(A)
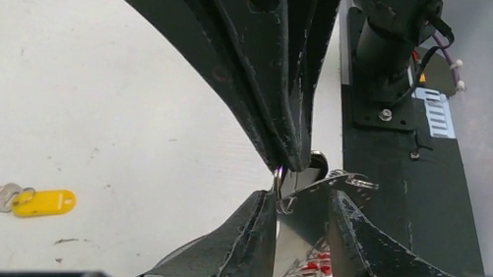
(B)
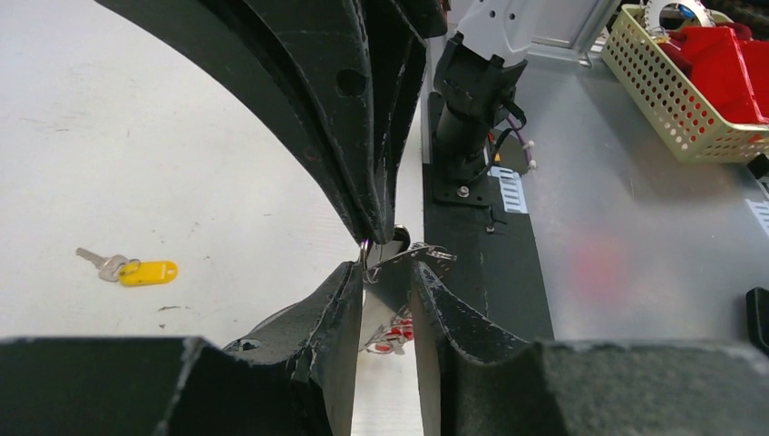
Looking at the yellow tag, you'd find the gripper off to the right in this shot.
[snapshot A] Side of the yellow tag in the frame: left.
